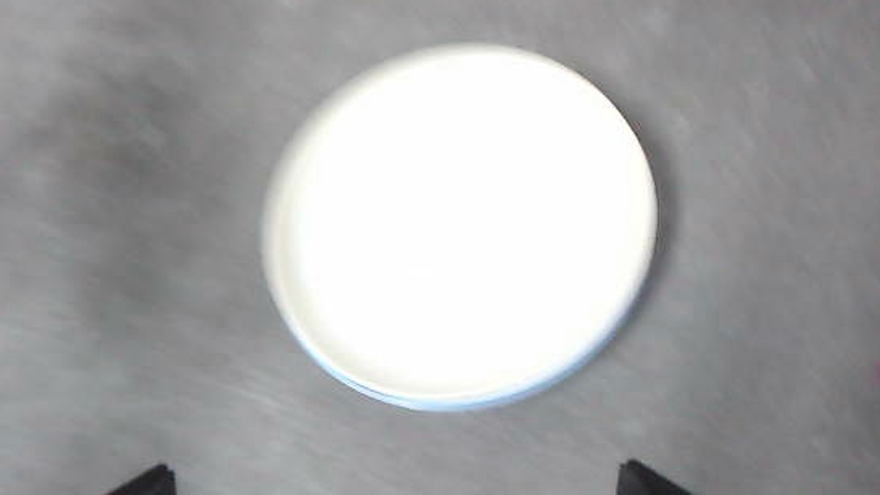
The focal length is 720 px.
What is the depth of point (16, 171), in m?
0.501
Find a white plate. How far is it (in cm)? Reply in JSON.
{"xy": [460, 224], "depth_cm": 40.8}
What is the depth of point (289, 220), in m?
0.425
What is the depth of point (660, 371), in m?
0.356
